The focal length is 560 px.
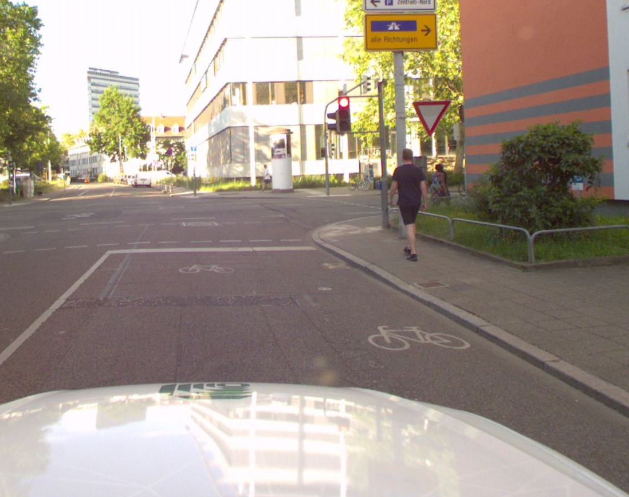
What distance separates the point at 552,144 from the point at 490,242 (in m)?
1.74

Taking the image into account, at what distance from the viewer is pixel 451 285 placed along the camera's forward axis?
7.77 meters

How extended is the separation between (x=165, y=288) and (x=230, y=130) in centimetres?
4034

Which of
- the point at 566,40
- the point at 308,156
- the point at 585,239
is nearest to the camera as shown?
the point at 585,239

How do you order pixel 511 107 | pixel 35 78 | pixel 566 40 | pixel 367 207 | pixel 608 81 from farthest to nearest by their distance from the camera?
pixel 35 78 > pixel 367 207 > pixel 511 107 > pixel 566 40 > pixel 608 81

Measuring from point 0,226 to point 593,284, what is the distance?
1656 cm

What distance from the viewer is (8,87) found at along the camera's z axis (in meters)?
29.2

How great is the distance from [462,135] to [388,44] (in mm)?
9126

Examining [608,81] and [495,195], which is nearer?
[495,195]

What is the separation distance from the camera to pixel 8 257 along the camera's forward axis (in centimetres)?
1086

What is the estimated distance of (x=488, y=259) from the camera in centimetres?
937

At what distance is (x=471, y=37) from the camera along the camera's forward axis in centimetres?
1738

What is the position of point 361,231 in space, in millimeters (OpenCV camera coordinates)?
(952, -421, 13682)

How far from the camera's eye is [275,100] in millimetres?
51212

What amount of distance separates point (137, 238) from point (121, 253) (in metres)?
2.46

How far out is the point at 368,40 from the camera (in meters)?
11.2

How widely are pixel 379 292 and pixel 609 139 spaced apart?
27.1 ft

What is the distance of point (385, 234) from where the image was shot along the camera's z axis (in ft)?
41.9

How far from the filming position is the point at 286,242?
12.6 metres

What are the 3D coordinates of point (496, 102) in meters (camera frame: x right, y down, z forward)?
(4.89, -4.11, 16.63)

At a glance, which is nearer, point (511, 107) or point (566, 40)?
point (566, 40)

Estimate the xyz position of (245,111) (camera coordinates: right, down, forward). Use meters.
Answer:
(-6.05, -11.36, 45.83)

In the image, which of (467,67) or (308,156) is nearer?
(467,67)
